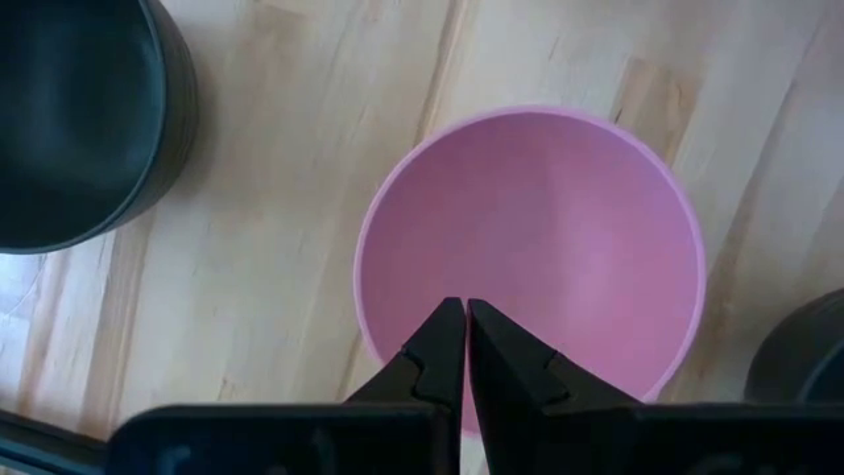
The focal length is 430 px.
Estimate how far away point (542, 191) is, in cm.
24.6
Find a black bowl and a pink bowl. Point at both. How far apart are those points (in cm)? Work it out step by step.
Black bowl: pixel (98, 79), depth ≈ 23.8 cm
Pink bowl: pixel (532, 217), depth ≈ 24.9 cm
Offset in the image plane ≈ 25.8 cm
Depth offset = 24.9 − 23.8 = 1.1 cm
Distance = √(offset in the image plane² + depth offset²) = √(25.8² + 1.1²) = 25.8 cm
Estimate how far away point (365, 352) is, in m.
0.268
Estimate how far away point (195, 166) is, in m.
0.257
